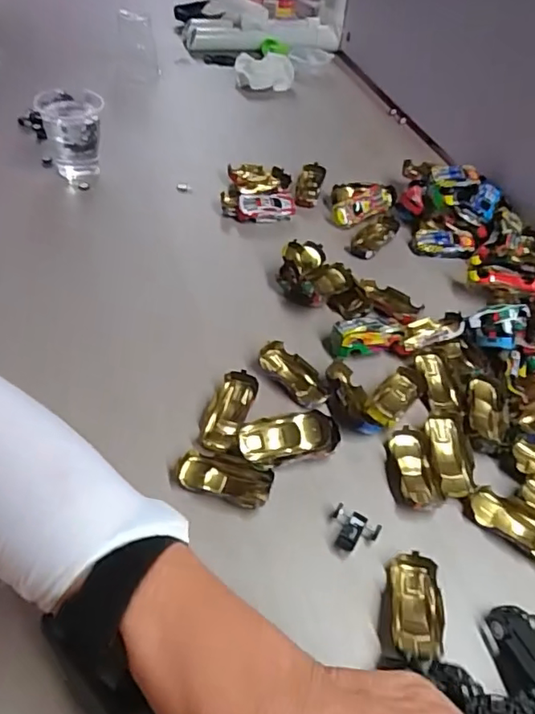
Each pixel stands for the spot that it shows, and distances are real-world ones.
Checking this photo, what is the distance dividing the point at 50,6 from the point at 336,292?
2.843ft

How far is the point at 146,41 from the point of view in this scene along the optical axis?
0.794 meters

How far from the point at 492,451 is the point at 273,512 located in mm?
168

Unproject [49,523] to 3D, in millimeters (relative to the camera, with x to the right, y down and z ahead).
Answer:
(-92, 70, 238)

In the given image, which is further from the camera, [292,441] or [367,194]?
[367,194]

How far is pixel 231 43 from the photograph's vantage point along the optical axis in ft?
2.909

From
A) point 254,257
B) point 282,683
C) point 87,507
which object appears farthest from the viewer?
point 254,257

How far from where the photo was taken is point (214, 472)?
38.5cm

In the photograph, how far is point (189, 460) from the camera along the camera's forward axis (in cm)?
38.6

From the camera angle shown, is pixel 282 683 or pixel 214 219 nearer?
pixel 282 683

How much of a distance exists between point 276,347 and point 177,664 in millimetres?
278

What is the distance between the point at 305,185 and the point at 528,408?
34.9 cm

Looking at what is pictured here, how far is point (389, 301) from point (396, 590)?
0.261 metres

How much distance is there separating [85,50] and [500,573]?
0.902 m

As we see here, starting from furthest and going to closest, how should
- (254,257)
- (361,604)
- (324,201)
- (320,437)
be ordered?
(324,201), (254,257), (320,437), (361,604)

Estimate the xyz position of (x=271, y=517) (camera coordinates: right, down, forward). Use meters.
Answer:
(0.002, 0.104, 0.366)

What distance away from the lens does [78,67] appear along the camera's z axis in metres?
0.864

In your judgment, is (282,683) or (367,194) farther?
(367,194)

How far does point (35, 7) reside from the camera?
0.994m

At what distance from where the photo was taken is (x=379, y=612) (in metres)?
0.339

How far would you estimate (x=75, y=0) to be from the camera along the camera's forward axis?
3.349 feet

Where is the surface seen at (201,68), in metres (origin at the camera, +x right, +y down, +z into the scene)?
(-0.100, -0.435, 0.849)

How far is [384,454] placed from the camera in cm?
41.3
